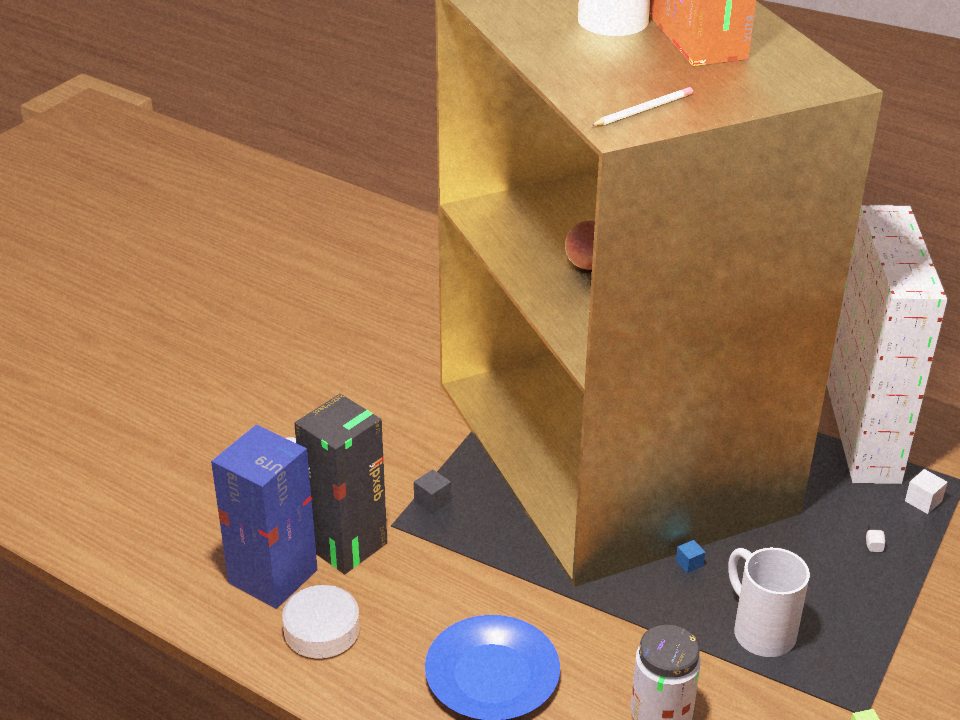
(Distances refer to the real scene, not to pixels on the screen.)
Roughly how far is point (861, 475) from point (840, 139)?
53.8 centimetres

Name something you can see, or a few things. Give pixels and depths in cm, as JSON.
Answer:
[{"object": "plug", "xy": [875, 538], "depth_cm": 174.7}]

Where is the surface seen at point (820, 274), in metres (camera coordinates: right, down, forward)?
(0.365, -0.092, 1.569)

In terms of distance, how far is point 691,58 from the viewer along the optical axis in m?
1.49

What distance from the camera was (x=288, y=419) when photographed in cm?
194.7

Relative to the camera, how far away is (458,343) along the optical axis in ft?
6.44

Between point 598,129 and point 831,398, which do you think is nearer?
point 598,129

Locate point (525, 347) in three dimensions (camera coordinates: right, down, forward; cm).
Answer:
(6.3, -1.7, 201.8)

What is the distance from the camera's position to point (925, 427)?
1.94 meters

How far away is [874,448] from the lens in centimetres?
181.4

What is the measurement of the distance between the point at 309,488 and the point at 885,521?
70.7 centimetres

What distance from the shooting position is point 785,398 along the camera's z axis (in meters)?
1.67

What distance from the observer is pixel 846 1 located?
4454mm

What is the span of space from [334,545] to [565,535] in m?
0.28

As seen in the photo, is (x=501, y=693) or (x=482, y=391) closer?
(x=501, y=693)

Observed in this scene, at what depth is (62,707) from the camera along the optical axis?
7.812 ft

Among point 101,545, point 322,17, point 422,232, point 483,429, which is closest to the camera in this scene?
point 101,545

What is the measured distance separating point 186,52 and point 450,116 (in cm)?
270.7
